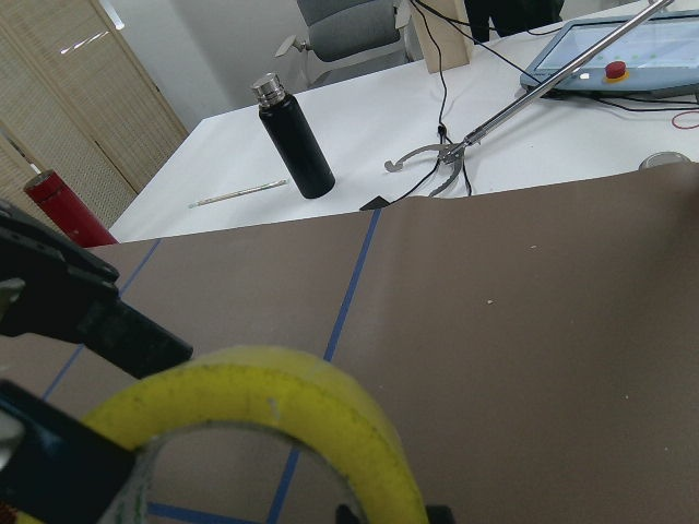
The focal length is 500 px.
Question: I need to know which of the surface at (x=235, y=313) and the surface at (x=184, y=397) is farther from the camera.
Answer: I think the surface at (x=235, y=313).

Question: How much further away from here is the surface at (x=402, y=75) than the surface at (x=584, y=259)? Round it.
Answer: Depth difference is 72 centimetres.

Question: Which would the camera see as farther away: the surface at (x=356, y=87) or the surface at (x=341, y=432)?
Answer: The surface at (x=356, y=87), it's more distant.

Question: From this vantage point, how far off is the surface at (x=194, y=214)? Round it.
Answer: 110 centimetres.

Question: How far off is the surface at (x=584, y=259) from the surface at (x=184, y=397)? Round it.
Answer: My estimate is 43 centimetres.

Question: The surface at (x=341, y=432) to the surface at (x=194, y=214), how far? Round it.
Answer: I get 102 centimetres.

